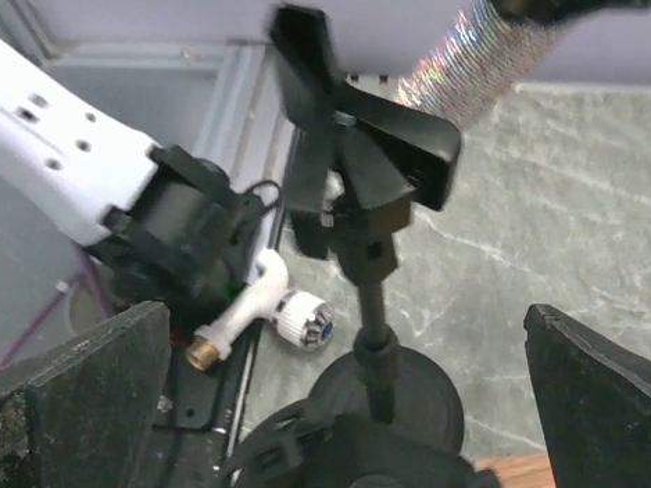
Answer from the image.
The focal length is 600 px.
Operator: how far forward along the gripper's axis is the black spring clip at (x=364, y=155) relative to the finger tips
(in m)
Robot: about 0.037 m
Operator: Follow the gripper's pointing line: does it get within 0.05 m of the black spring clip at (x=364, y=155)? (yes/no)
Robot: yes
